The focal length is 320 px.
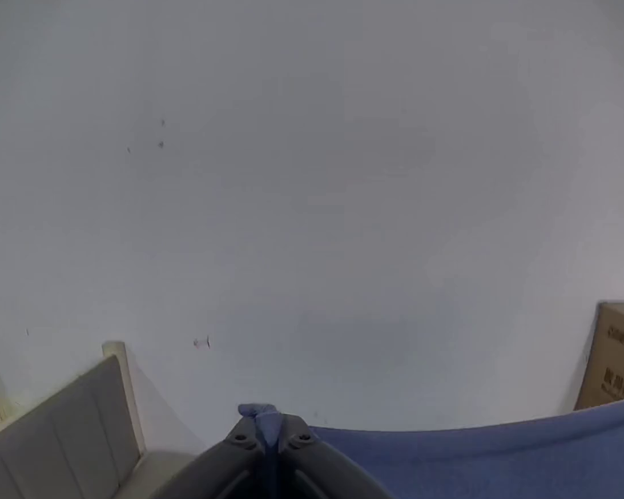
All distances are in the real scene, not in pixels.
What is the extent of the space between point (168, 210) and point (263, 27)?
560 millimetres

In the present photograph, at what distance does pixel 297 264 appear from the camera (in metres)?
0.80

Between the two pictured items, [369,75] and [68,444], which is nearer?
[68,444]

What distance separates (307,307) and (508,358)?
0.61 metres

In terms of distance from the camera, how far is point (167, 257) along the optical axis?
0.80m

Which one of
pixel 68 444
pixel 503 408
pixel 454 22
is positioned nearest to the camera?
pixel 68 444

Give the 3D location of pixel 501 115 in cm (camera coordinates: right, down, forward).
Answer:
(51.8, -36.8, 74.7)

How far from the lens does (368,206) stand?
78.4 centimetres

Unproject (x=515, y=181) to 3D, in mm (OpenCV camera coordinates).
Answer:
(551, -190, 766)

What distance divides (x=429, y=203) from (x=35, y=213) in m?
1.18

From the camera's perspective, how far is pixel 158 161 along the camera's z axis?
0.78 metres

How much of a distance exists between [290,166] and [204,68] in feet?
1.19

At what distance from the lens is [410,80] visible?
749 mm

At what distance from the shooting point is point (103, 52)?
73.8cm

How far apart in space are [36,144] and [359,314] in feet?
3.73

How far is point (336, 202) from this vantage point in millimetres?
784

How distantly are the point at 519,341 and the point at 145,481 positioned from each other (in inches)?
45.77

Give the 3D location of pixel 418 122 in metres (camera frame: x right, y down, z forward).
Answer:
(0.273, -0.321, 0.760)

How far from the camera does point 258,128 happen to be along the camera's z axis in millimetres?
768

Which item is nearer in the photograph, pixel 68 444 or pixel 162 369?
pixel 68 444

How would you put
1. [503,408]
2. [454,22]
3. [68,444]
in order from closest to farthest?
[68,444]
[454,22]
[503,408]

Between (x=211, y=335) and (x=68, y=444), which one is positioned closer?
(x=68, y=444)

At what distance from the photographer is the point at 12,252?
0.79 metres
